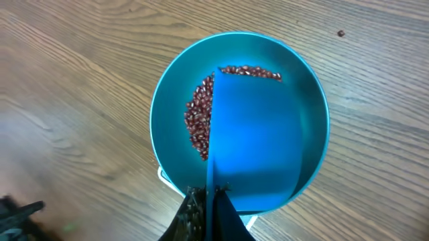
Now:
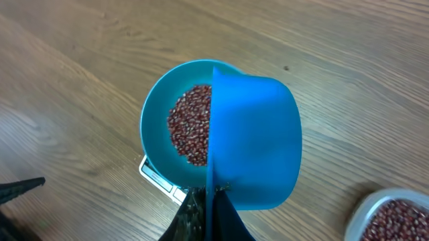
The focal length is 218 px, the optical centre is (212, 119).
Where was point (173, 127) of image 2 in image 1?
[193, 125]
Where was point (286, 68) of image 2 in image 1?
[340, 33]
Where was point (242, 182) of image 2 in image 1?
moved
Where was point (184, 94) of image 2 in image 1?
[203, 82]
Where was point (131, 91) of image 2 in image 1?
[140, 81]
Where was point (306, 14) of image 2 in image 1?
out of view
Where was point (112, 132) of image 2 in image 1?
[125, 130]
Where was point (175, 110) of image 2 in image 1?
[193, 104]
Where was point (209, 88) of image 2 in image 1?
[236, 71]
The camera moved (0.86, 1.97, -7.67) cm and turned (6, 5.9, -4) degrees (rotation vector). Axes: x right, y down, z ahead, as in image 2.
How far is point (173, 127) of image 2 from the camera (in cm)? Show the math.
In image 1: (193, 125)
Lens distortion: small
Corrected for the turn = (193, 125) rotated by (-6, -5.9, 4) degrees = (169, 146)
Shift in y = 146 - 127 = 19 px
Pixels from centre = 146 - 119 = 27 px
Depth = (focal length * move down - pixels from centre * move ahead) / shift = (218 * 1.97 - 27 * (-7.67)) / 19 = (429.46 - (-207.09)) / 19 = 636.55 / 19 = 33.5 cm
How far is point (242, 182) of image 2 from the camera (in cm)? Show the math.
In image 1: it moved, so can't triangulate
Estimated depth ≈ 10.4 cm
